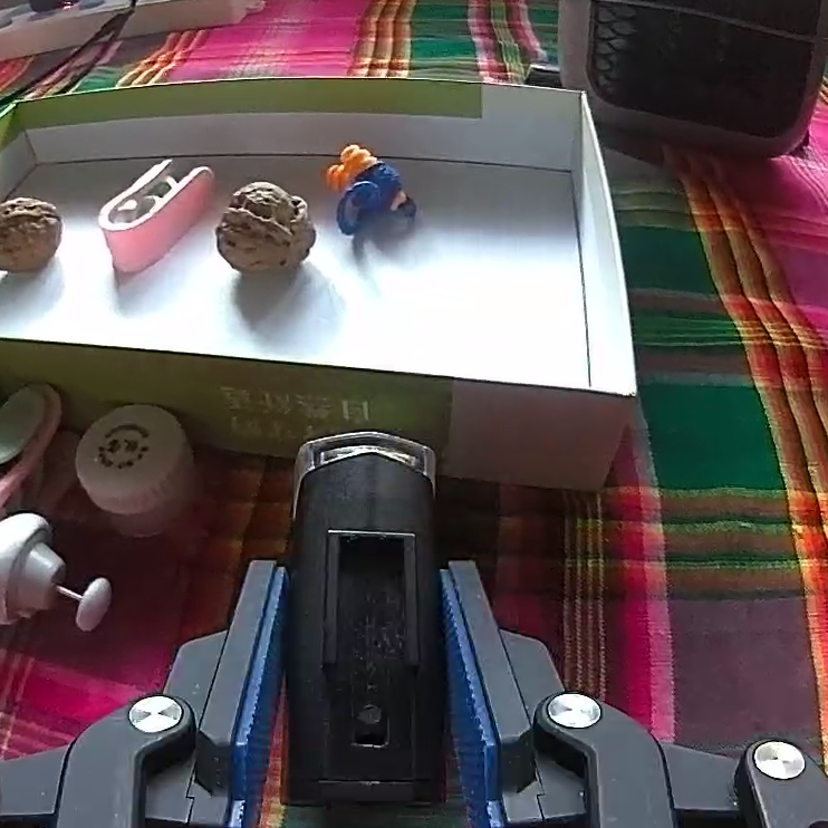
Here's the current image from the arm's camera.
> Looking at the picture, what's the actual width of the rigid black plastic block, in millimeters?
From the image, the width of the rigid black plastic block is estimated at 24 millimetres.
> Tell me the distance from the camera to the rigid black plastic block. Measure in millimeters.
The distance between the lens and the rigid black plastic block is 105 millimetres.
